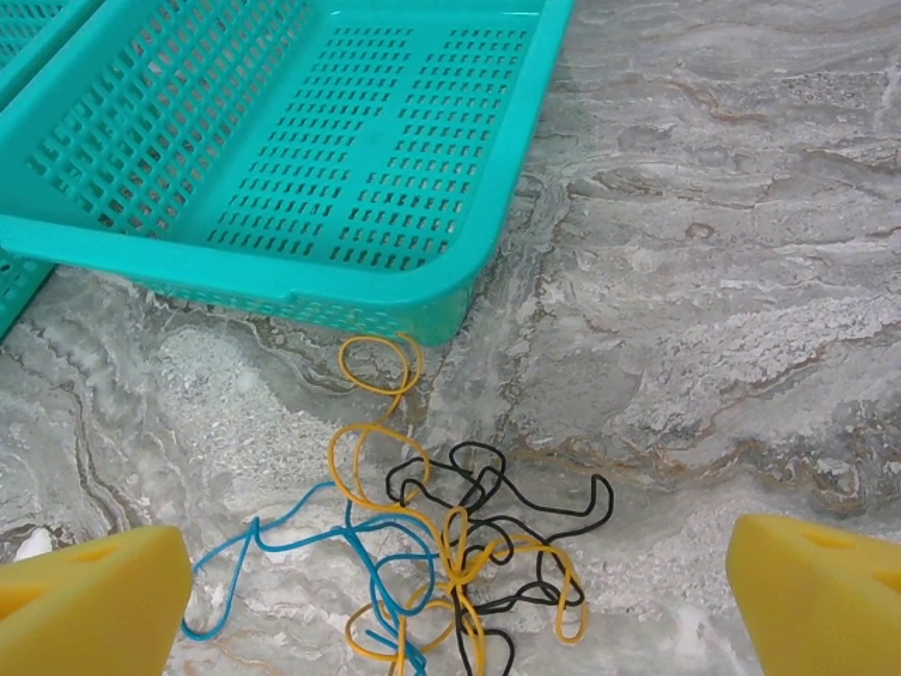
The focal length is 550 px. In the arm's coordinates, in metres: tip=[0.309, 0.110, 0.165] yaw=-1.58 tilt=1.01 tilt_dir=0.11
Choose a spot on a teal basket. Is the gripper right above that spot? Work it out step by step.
Teal basket: at (304, 161)
Going straight down, the gripper lands at: (526, 620)
Offset right in the image ≈ -0.125 m
Offset up in the image ≈ 0.277 m
Image right, in the arm's axes = (cos(yaw), sin(yaw)) = (cos(-1.58), sin(-1.58)) = (-0.009, -1.000)
Image up, in the arm's axes = (-sin(yaw), cos(yaw)) = (1.000, -0.009)
Move = offset right × image right + offset up × image up = -0.125 × (-0.009, -1.000) + 0.277 × (1.000, -0.009) = (0.278, 0.123) m
New position = tip + move = (0.309, 0.110) + (0.278, 0.123) = (0.587, 0.233) m
Length of the move = √(0.278² + 0.123²) = 0.304 m
Lined up (within 0.02 m)? 0.304 ≥ 0.02, so no
